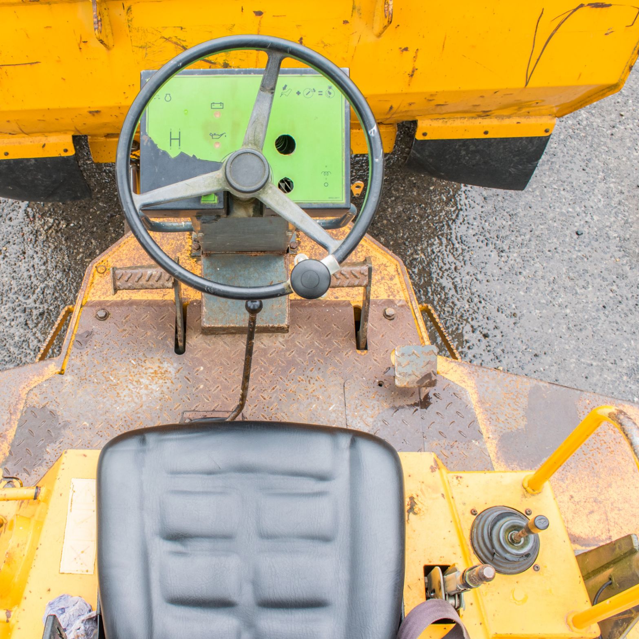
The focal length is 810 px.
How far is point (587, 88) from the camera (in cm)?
169.3
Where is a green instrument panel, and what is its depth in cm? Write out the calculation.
Position in the image: (224, 122)
Opposite edges: (144, 119), (347, 141)
Size in the image = √((347 − 144)² + (141 − 119)²) = 204 px
Actual size ≈ 36.4 cm
Distance = focal length × actual size / size in the image = 810 × 36.4 / 204 = 144.5 cm
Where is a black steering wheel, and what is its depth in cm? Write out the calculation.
Position in the image: (252, 169)
Opposite edges: (195, 47), (310, 296)
Size in the image = √((310 − 195)² + (296 − 47)²) = 274 px
Actual size ≈ 45.0 cm
Distance = focal length × actual size / size in the image = 810 × 45.0 / 274 = 133.0 cm
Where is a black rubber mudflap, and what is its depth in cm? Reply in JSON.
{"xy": [23, 178], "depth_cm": 187.0}
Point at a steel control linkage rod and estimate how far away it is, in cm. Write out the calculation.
Position in the image: (248, 354)
Opposite edges: (234, 419), (256, 300)
Size in the image = √((256 − 234)² + (419 − 300)²) = 121 px
Actual size ≈ 21.4 cm
Distance = focal length × actual size / size in the image = 810 × 21.4 / 121 = 143.3 cm
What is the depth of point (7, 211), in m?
2.223
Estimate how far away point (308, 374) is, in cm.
171.1
